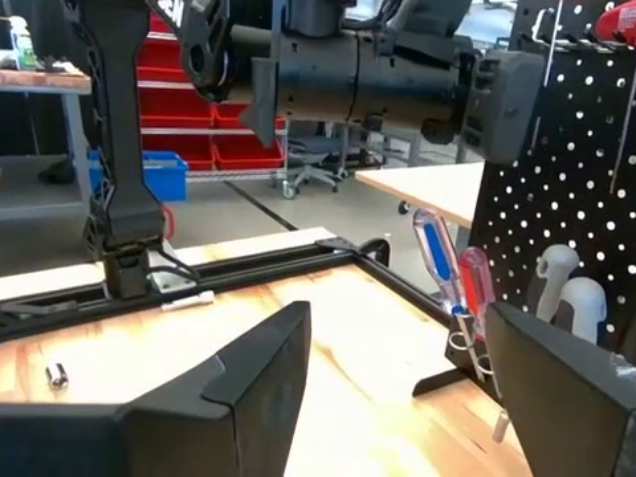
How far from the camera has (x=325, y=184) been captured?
4261 millimetres

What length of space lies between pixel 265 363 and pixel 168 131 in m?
3.717

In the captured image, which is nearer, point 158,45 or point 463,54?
point 463,54

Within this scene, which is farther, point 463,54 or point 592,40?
point 592,40

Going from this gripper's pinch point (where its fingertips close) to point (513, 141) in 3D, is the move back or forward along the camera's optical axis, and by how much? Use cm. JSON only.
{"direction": "forward", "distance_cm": 11.1}

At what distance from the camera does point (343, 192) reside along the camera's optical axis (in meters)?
4.057

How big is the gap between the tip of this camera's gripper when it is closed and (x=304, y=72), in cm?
19.1

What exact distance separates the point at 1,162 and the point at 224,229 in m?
1.471

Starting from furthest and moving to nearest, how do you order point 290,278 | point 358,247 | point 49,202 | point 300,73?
point 49,202 → point 358,247 → point 290,278 → point 300,73

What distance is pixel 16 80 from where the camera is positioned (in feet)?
6.327

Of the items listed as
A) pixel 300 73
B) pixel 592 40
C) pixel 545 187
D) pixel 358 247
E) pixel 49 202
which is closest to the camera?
pixel 300 73

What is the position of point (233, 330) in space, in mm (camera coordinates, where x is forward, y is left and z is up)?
(573, 109, -121)

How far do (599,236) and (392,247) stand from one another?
259.9cm

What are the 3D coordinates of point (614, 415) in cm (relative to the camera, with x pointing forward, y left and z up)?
(5.6, -4.2, -2.5)

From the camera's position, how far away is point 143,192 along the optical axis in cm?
55.0

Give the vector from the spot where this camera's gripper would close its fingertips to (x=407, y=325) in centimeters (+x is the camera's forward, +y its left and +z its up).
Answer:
(49.2, -10.7, -10.5)

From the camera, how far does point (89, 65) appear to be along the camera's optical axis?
0.475 meters

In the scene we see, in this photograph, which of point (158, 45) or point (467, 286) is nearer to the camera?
point (467, 286)

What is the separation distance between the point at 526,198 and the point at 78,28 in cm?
46.8

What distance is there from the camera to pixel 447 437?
16.17 inches

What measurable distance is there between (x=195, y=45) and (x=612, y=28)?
289 millimetres

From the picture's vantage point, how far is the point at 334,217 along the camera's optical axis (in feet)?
11.034

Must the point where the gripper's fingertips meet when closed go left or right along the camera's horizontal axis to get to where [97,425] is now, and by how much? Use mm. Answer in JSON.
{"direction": "left", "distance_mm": 39}

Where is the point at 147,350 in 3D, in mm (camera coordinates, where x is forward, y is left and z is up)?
(530, 202, -134)

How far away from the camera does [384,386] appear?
481 millimetres

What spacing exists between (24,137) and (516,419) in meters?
3.593

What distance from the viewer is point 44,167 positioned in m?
2.946
